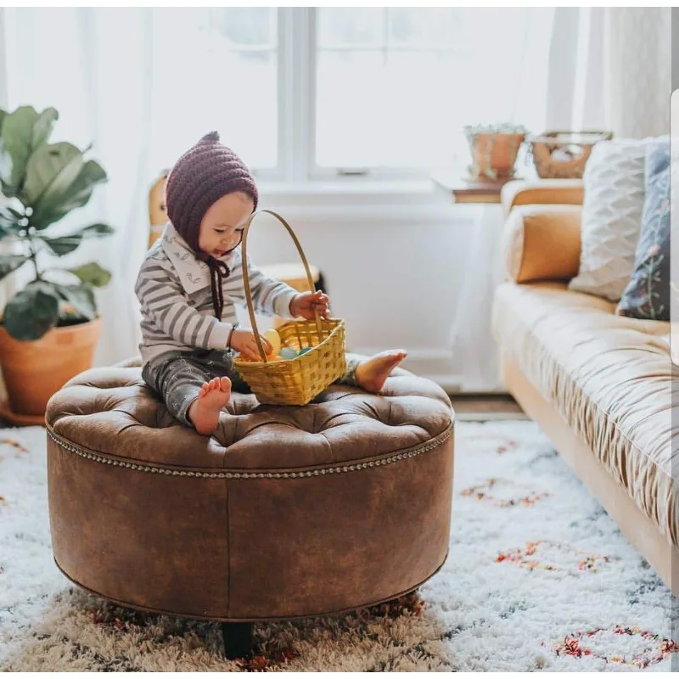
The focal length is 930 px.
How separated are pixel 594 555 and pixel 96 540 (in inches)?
43.8

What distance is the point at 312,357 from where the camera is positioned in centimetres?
176

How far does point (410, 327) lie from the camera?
3451 mm

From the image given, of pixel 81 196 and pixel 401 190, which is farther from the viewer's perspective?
pixel 401 190

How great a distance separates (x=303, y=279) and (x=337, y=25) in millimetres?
1081

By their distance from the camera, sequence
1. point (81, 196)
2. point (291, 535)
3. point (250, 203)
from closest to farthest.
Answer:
point (291, 535) → point (250, 203) → point (81, 196)

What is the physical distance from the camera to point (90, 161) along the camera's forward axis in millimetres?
2834

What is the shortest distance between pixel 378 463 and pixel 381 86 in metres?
2.07

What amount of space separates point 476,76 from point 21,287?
175cm

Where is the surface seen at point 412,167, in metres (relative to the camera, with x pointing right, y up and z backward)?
(0.27, 0.64, -3.47)

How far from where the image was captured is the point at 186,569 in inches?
64.1

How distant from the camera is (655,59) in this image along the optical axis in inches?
122

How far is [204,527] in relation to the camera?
5.25 ft

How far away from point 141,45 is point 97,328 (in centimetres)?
94

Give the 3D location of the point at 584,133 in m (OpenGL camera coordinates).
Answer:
(0.81, 0.68, -3.10)

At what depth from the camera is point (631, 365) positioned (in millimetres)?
2023

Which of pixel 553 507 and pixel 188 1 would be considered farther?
pixel 188 1

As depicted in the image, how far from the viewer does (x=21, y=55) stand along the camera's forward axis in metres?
3.07

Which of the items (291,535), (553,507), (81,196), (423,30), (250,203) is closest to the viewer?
(291,535)

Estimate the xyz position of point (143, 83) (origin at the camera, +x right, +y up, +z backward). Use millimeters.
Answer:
(-651, 848, -3100)

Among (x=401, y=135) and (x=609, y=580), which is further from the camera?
(x=401, y=135)

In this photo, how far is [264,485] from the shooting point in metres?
1.59

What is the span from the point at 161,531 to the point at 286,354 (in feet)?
1.75
